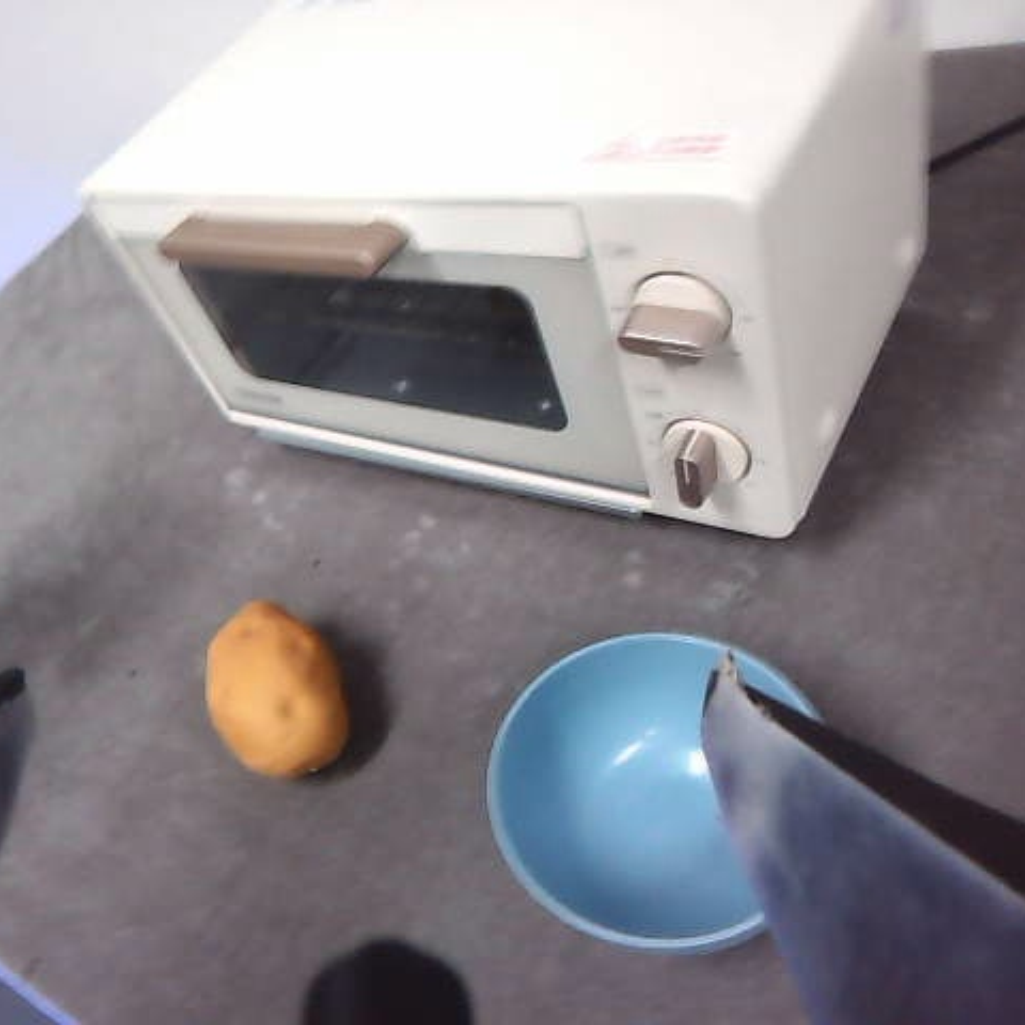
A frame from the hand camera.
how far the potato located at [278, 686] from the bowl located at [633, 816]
Roughly 16 cm.
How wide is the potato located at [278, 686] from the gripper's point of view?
About 7 cm, judging by the image.
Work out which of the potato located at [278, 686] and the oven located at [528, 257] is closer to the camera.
The closer one is the oven.
